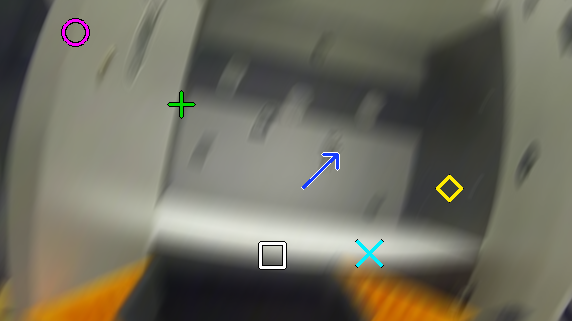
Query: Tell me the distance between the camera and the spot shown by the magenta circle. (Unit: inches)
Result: 3.7 inches
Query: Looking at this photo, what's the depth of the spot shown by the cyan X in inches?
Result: 16.1 inches
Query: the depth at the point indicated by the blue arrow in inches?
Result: 26.2 inches
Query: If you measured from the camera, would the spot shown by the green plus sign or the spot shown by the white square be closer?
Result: the spot shown by the white square
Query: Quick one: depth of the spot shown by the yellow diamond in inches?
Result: 22.3 inches
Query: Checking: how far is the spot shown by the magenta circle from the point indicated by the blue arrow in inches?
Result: 23.6 inches
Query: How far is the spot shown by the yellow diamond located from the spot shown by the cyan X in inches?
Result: 10.2 inches
